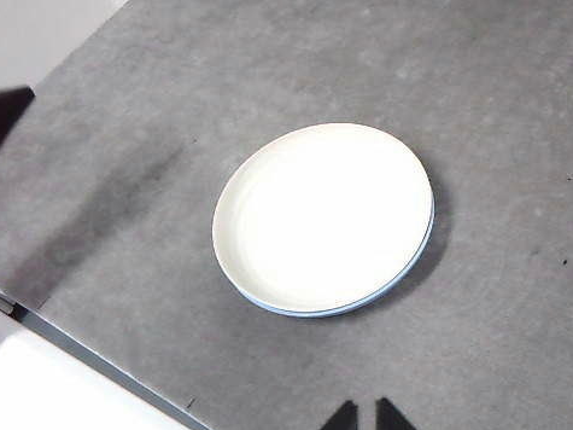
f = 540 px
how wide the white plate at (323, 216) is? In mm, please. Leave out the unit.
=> 199
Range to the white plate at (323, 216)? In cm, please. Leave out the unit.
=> 51.1
